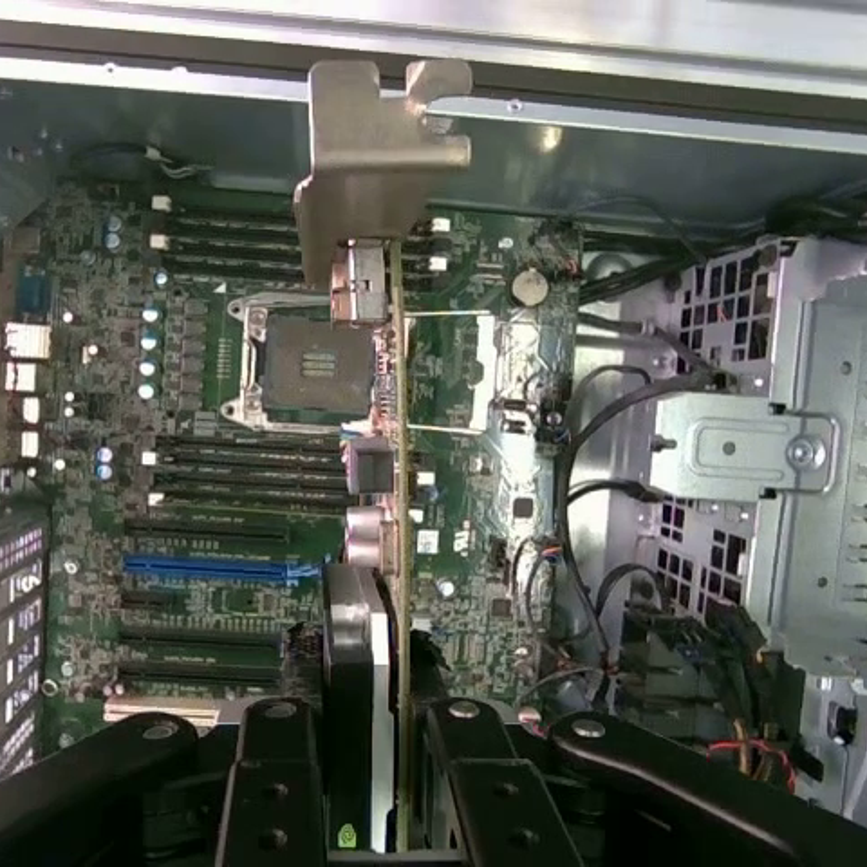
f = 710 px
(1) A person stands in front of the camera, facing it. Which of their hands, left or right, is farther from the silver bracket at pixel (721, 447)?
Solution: Right.
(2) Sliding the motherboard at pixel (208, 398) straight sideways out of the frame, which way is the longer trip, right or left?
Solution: Right.
